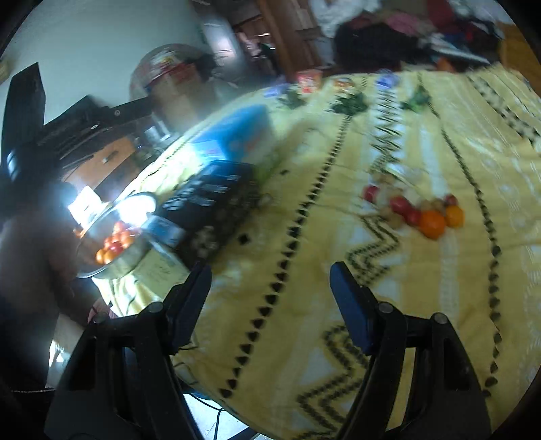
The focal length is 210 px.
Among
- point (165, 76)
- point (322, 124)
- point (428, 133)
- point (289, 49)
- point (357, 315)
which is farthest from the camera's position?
point (289, 49)

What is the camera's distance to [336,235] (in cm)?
28.3

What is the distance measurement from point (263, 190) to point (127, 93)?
6.452ft

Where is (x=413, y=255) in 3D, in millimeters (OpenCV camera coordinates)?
(194, 53, 222)

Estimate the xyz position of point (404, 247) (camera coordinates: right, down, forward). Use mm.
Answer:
(189, 44, 235)

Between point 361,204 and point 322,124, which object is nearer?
point 361,204

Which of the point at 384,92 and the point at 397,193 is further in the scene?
the point at 384,92

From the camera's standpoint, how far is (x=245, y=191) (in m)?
0.318

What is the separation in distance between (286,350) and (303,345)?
0.020m

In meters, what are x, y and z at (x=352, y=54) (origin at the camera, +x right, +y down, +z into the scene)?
(0.609, -1.134, 1.045)

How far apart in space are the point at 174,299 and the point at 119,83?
7.277 ft

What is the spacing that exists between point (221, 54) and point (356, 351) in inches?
108.53

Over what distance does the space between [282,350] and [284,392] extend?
5.2 centimetres

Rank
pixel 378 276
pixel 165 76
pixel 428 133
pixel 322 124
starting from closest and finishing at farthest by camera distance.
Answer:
1. pixel 378 276
2. pixel 428 133
3. pixel 322 124
4. pixel 165 76

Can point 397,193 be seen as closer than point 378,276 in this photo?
No

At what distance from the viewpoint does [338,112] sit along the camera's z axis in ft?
1.967

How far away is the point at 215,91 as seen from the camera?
182.3cm

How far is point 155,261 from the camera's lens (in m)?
0.302

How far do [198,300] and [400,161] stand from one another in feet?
1.368

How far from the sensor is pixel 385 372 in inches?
1.61

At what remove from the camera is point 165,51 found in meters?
1.390

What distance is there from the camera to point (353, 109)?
562 mm

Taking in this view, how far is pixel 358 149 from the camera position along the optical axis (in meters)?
0.414
